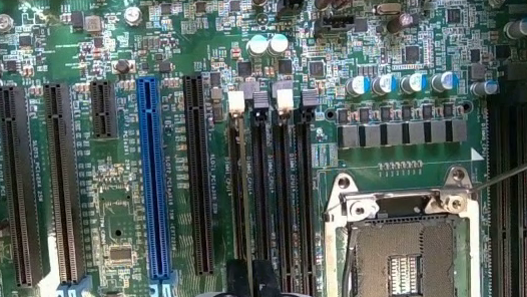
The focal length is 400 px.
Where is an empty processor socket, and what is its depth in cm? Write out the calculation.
Position in the image: (405, 265)
Endpoints: (324, 241), (480, 268)
Size in pixels = sqrt((480 - 324)**2 + (268 - 241)**2) = 158 px
True size ~ 8.0 cm
Depth = focal length * true size / size in pixels = 400 * 8.0 / 158 = 20.3 cm
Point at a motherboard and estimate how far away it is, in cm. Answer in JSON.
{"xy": [120, 221], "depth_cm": 18.5}
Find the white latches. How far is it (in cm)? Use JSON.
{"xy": [236, 99], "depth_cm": 16.6}
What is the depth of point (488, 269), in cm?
19.2
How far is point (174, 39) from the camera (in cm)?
18.1
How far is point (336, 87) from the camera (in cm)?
18.4
